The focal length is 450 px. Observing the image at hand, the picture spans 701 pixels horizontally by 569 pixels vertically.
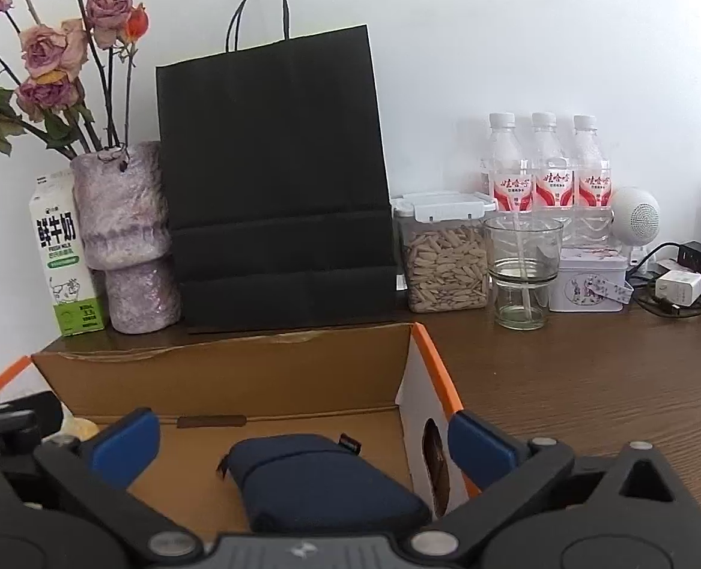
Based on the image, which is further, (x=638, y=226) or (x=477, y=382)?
(x=638, y=226)

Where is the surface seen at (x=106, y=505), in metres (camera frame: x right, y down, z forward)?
(-0.039, 0.036, 0.059)

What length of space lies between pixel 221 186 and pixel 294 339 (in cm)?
24.4

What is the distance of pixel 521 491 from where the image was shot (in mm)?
70

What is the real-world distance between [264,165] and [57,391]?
31.2cm

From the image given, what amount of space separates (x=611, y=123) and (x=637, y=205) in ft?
0.416

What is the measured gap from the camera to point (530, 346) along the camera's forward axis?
16.24 inches

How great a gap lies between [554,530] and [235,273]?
0.476m

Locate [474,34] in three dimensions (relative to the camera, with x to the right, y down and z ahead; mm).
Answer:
(170, -330, 508)

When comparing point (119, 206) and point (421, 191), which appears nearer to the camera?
point (119, 206)

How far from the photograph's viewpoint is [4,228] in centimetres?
60.6

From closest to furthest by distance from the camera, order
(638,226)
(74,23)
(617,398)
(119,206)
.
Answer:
(617,398)
(74,23)
(119,206)
(638,226)

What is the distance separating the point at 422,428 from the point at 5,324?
81.0cm

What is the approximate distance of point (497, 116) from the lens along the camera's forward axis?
0.505 m

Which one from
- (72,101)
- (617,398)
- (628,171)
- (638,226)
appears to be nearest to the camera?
(617,398)

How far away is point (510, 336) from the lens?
438 millimetres

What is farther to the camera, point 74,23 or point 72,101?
point 72,101

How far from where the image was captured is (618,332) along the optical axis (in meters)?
0.412

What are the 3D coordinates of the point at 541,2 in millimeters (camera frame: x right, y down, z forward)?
(273, -390, 486)

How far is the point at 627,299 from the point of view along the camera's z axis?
454mm

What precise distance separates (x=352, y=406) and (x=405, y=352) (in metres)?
0.059

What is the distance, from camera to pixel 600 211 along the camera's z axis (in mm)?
522

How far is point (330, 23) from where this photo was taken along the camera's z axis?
0.511m
